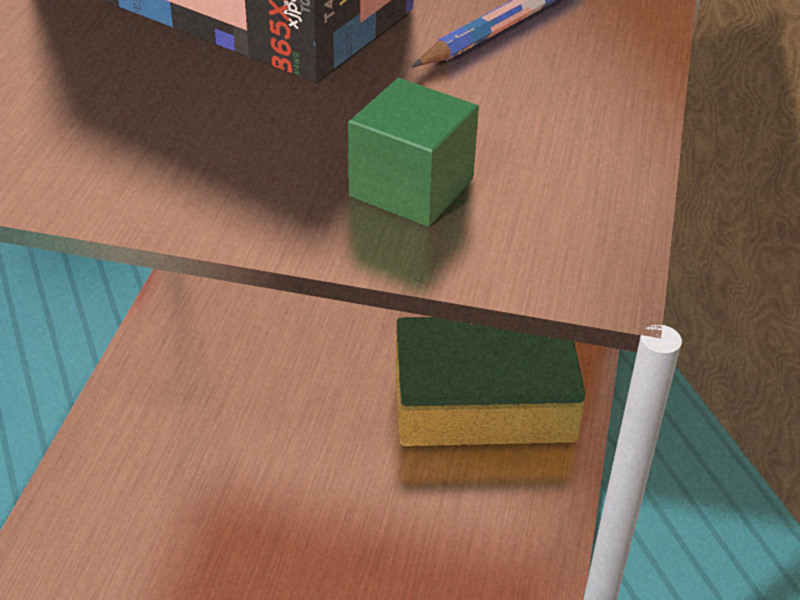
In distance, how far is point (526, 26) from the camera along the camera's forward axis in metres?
0.44

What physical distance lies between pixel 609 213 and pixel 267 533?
27.0cm

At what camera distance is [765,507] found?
585 mm

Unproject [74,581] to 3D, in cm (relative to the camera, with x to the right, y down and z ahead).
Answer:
(-14.5, 12.6, 53.9)

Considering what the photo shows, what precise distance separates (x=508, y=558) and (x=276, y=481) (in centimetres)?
11.8

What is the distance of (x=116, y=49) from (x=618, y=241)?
19.2 centimetres

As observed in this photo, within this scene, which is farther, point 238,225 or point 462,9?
point 462,9

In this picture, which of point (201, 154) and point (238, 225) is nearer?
point (238, 225)

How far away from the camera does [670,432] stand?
620 mm

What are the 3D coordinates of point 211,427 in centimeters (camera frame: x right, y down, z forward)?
(-9.5, 6.4, 60.7)

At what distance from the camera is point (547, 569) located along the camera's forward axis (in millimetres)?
549

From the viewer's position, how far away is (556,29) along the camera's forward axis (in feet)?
1.45

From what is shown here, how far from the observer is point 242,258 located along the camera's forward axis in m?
0.34

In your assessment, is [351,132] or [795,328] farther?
[795,328]

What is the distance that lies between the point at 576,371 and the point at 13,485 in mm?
280

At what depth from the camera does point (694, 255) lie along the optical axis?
31.18 inches

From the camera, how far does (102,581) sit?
0.54 metres
